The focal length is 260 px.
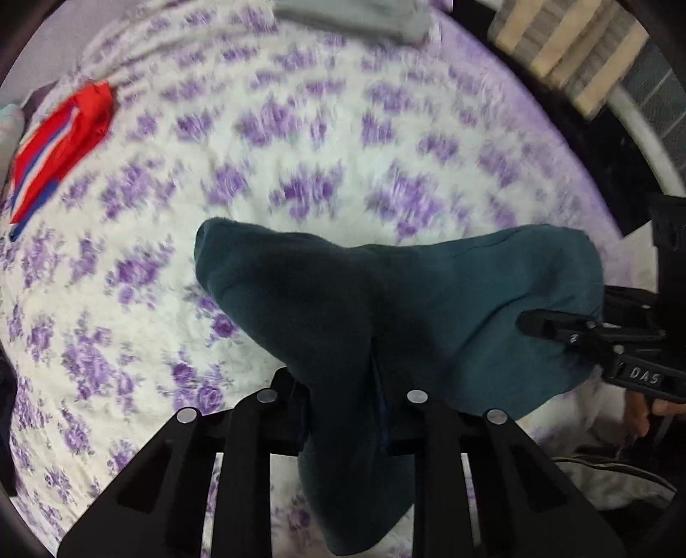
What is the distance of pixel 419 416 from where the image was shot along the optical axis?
0.07 m

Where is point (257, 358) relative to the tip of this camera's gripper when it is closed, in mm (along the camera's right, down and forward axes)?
(-53, 13, 28)

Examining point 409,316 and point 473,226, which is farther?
point 473,226

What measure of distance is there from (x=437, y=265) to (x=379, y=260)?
39 millimetres

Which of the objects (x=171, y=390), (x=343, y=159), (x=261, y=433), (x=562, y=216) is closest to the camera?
(x=261, y=433)

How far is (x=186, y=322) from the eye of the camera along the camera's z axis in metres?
0.16

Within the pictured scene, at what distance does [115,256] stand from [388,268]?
0.22 metres

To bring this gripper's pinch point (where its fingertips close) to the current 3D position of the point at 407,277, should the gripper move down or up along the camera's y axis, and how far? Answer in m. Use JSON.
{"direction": "up", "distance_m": 0.039}

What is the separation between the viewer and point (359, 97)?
25.4 cm

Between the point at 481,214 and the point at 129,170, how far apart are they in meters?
0.35

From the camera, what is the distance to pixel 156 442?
5.1 centimetres

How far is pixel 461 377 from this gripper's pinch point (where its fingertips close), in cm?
8.3

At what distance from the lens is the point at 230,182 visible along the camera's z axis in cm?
19.4

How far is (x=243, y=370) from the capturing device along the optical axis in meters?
0.15

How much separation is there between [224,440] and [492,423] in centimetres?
8.0

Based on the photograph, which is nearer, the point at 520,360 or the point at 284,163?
the point at 520,360

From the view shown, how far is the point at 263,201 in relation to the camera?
19.3cm

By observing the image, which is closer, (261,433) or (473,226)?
(261,433)

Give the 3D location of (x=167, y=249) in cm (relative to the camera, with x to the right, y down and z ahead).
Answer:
(-13.1, -2.6, 16.9)

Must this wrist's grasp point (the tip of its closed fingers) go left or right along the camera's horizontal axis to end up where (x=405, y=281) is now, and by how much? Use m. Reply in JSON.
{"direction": "right", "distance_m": 0.039}

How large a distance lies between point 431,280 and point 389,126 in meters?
0.18

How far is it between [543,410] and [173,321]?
321 mm

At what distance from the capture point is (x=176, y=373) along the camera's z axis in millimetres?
144

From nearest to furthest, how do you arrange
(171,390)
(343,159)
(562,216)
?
(171,390)
(343,159)
(562,216)

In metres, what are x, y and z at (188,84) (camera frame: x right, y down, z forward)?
(-0.199, -0.259, 0.227)

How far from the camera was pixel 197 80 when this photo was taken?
231 mm

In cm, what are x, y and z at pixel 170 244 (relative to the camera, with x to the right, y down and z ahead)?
(-13.0, -3.0, 17.0)
